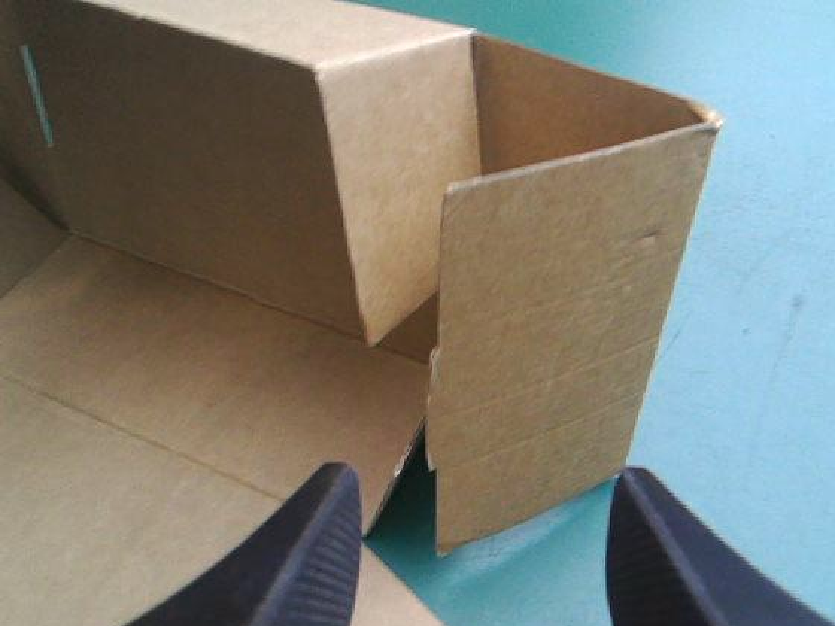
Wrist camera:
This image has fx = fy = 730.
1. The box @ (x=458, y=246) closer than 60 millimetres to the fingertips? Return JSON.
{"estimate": false}
